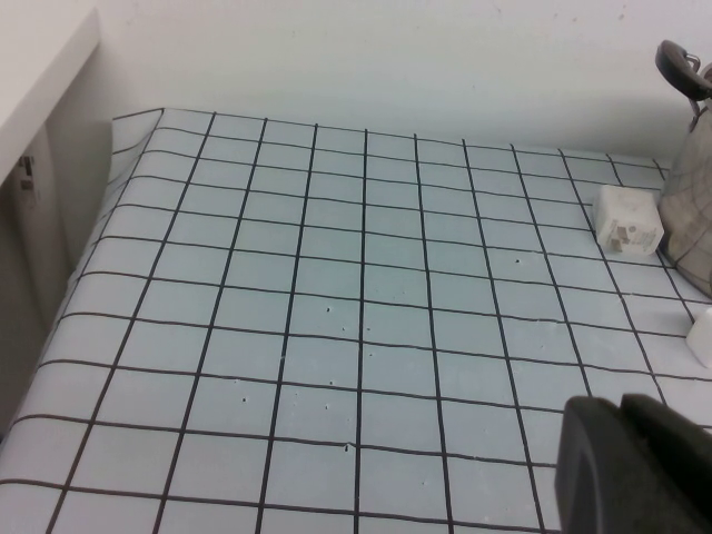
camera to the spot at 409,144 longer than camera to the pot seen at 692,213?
yes
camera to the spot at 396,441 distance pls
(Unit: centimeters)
39 cm
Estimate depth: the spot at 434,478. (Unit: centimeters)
38 cm
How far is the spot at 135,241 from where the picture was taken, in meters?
0.51 m
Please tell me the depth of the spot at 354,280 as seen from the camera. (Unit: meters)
0.50 m
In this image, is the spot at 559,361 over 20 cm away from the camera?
yes
